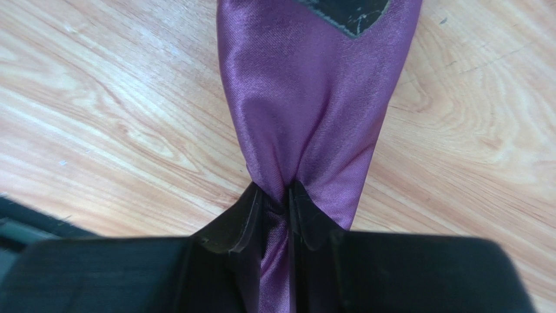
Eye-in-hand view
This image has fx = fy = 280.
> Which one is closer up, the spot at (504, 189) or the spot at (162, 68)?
spot at (162, 68)
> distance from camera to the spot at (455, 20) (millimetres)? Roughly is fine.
124
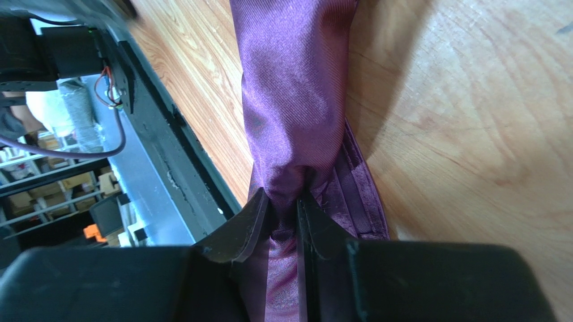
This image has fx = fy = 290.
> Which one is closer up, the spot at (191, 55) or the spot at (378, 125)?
spot at (378, 125)
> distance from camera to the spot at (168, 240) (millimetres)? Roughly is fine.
505
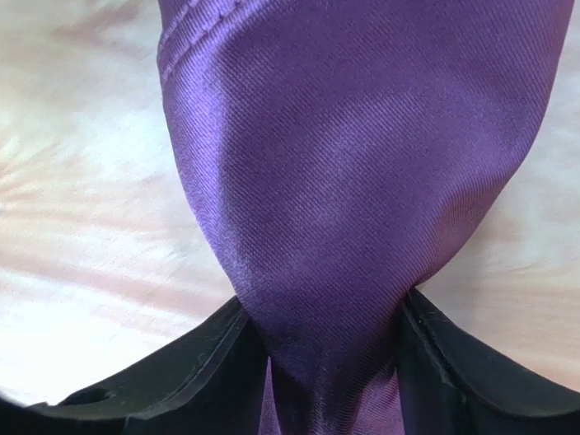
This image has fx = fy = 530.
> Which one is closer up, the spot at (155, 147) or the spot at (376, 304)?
spot at (376, 304)
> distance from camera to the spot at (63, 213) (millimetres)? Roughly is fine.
160
